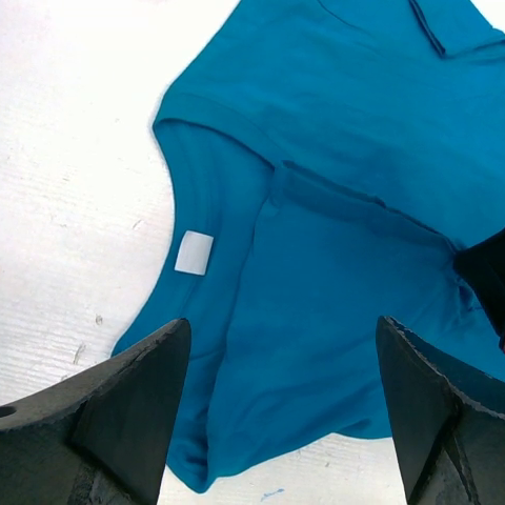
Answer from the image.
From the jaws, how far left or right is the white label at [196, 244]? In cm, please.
6.1 cm left.

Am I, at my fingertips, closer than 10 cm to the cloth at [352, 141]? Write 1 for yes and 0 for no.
0

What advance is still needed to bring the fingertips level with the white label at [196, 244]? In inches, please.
About 3.9 in, forward only.

